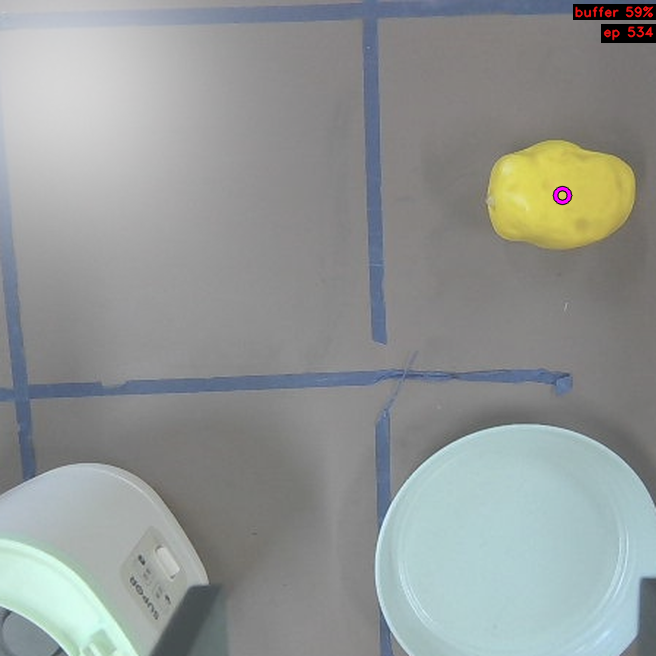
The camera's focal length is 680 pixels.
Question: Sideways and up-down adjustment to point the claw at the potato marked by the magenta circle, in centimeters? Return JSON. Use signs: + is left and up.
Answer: {"left_cm": -9.7, "up_cm": 12.7}

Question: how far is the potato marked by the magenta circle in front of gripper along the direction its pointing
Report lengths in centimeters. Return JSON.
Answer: {"value_cm": 25.0}

